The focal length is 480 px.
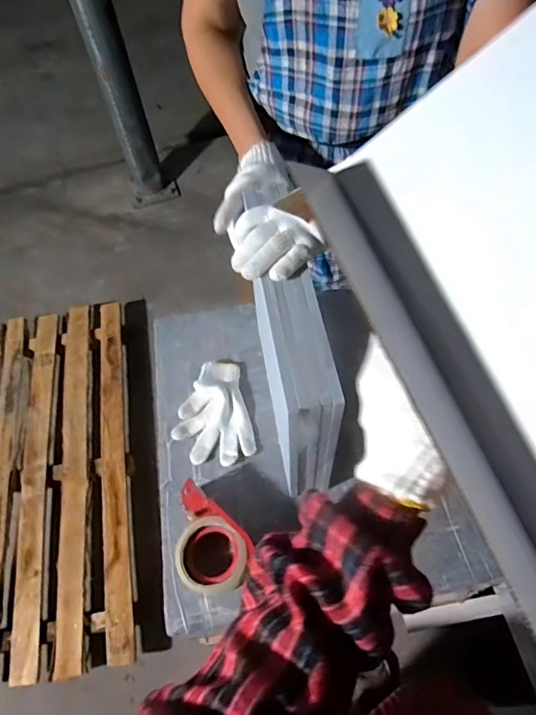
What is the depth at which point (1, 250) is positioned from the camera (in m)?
1.61

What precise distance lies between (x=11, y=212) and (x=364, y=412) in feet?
6.27

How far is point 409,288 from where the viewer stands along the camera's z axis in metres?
0.30

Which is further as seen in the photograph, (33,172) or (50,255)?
(33,172)

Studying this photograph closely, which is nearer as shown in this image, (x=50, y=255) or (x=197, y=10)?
(x=197, y=10)

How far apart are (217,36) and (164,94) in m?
1.59

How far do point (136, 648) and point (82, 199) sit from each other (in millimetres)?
1534

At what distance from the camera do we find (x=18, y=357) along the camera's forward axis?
1.43 metres

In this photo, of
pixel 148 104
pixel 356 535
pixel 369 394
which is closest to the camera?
pixel 356 535

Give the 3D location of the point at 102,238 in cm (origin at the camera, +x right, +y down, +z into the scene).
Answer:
(-58.8, -42.0, 170.5)

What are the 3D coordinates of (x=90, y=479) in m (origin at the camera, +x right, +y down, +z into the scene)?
(-0.465, 0.319, 1.258)

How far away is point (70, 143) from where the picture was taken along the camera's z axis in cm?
205.8

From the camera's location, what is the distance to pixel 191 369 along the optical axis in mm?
805

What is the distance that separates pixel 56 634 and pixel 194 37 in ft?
4.01

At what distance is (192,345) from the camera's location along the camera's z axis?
0.83 m

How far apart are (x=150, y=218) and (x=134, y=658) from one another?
1.39 metres

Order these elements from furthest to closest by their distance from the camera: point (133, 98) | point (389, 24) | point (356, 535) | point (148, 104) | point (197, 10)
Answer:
1. point (148, 104)
2. point (133, 98)
3. point (197, 10)
4. point (389, 24)
5. point (356, 535)

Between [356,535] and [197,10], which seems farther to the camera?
[197,10]

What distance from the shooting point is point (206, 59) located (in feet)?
2.23

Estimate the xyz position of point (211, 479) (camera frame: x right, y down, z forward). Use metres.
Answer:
(-0.084, 0.180, 0.712)

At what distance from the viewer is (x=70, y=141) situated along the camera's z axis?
6.747ft

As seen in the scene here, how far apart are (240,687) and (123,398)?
119.0 centimetres

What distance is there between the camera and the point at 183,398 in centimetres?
77.0
